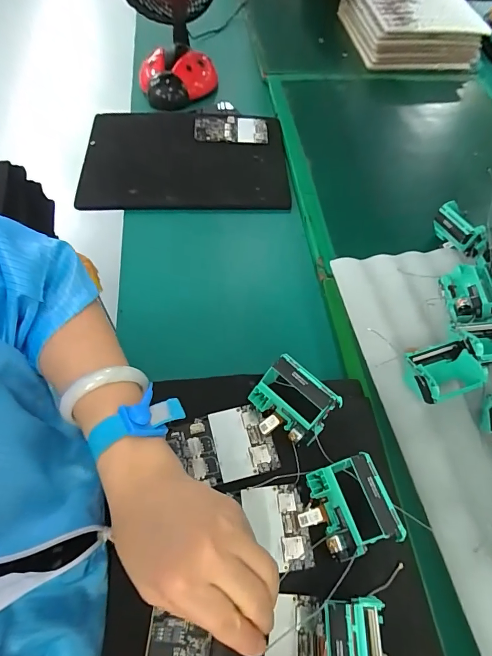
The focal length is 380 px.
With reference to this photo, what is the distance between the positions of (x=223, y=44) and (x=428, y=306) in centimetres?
68.0

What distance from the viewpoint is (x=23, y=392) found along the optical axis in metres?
0.305

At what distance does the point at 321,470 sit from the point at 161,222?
458mm

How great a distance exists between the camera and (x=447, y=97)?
749 mm

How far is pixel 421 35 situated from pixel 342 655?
925 millimetres

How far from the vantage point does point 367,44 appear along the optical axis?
2.605ft

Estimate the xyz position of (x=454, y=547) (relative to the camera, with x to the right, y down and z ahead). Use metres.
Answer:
(0.190, 0.201, 0.324)

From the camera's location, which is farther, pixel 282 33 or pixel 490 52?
pixel 282 33

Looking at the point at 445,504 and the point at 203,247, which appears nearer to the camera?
the point at 445,504

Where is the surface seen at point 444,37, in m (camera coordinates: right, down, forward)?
(0.357, -0.517, 0.727)

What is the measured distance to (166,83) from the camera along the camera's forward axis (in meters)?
0.675

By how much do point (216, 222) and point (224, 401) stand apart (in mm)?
336

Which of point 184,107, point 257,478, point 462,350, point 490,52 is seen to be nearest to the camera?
point 257,478

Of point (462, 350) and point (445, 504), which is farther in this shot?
point (462, 350)

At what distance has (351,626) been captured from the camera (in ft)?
0.669

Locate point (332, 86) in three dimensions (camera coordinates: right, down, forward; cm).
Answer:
(16.8, -45.9, 77.2)

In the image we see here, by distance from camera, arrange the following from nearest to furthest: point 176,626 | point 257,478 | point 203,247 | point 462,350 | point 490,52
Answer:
point 176,626
point 257,478
point 462,350
point 203,247
point 490,52

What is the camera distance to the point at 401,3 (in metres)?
0.773

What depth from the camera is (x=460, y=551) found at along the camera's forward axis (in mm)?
321

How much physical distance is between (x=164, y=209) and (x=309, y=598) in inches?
20.79

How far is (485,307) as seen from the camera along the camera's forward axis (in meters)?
0.445

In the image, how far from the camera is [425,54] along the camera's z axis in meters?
0.752

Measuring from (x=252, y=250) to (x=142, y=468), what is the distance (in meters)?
0.454
